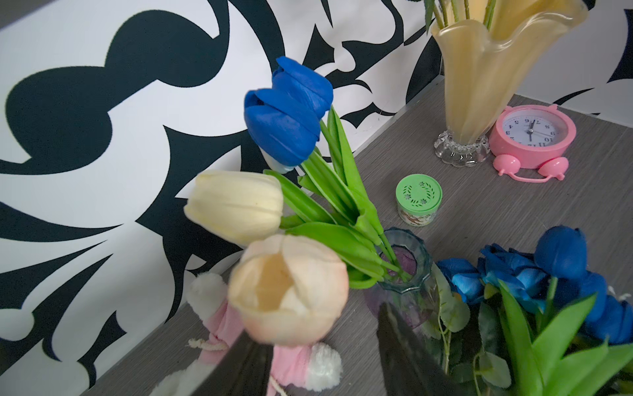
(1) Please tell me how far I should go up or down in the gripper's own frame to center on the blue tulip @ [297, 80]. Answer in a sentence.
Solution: It's 83 millimeters up in the gripper's frame.
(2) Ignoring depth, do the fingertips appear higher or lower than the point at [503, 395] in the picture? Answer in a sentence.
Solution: The fingertips are higher in the picture.
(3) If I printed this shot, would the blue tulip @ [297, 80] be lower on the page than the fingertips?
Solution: No.
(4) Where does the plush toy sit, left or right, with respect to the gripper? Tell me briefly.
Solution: The plush toy? left.
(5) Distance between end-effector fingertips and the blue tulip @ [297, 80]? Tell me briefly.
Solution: Roughly 121 millimeters.
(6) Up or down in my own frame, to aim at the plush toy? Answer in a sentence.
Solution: Go down.
